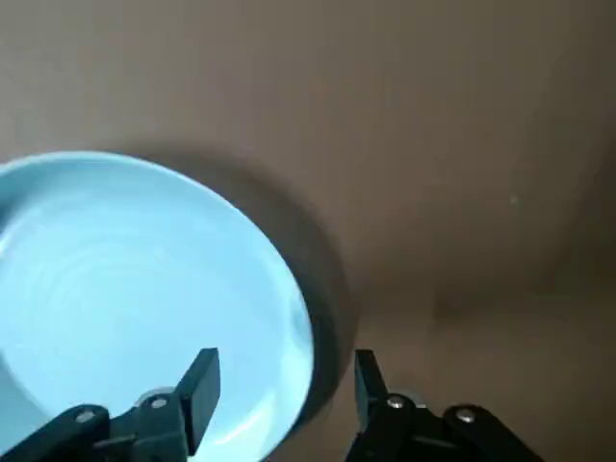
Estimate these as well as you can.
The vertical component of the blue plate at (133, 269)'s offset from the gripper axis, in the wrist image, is 34 millimetres up.
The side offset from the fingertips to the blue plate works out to 75 millimetres left.
